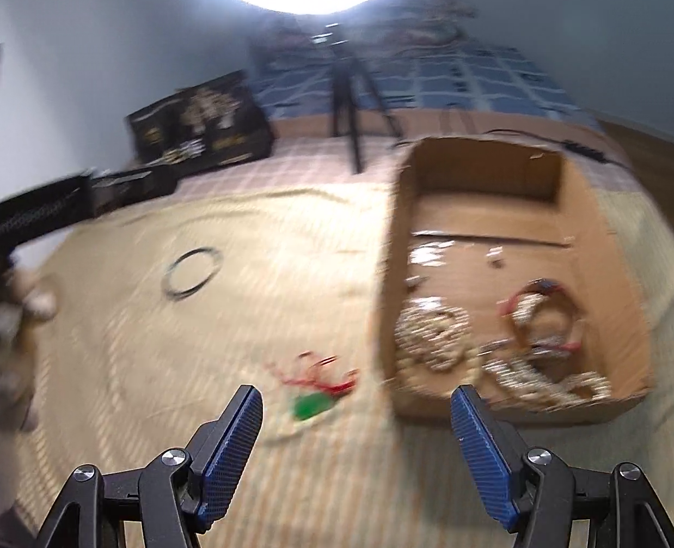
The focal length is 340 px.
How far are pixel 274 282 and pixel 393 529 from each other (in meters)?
0.23

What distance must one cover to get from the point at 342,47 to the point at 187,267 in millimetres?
326

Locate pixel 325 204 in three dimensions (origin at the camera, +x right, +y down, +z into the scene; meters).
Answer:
(-0.013, -0.078, 0.369)

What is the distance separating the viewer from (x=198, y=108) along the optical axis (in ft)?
1.46

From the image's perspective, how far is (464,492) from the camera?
158 millimetres

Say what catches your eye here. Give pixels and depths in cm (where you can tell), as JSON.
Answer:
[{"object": "bangle", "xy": [192, 273]}, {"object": "bead strands", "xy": [432, 335]}, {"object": "cardboard box", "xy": [396, 289], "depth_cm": 23.0}]

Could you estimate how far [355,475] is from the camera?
180mm

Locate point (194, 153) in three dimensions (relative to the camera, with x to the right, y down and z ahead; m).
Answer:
(-0.234, -0.200, 0.489)

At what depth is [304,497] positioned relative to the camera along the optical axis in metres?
0.18

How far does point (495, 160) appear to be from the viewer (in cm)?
30.7

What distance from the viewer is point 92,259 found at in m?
0.41

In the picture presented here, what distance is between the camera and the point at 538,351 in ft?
0.58

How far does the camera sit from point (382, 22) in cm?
87.6

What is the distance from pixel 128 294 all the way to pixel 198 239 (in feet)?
0.36

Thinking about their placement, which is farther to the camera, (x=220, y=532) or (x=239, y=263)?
(x=239, y=263)

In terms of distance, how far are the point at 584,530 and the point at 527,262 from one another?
22.1 cm

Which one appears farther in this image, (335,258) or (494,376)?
(335,258)

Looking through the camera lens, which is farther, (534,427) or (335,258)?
(335,258)
